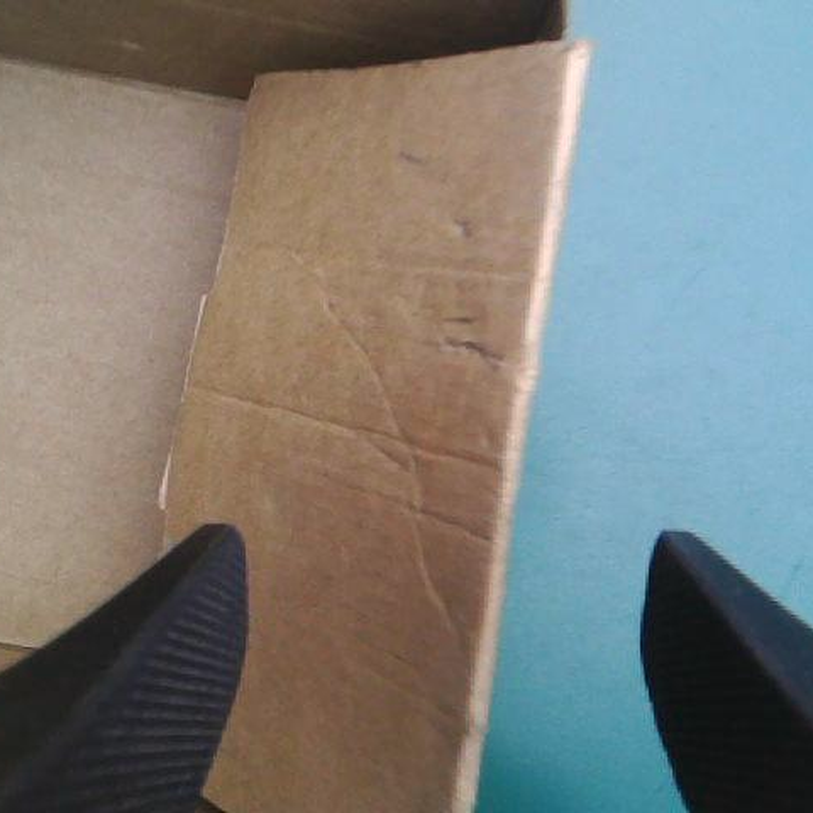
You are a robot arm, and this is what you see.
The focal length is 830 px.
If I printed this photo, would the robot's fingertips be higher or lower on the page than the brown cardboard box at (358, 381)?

lower

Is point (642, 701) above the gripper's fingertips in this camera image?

no

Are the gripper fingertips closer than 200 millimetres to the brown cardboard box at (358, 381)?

yes

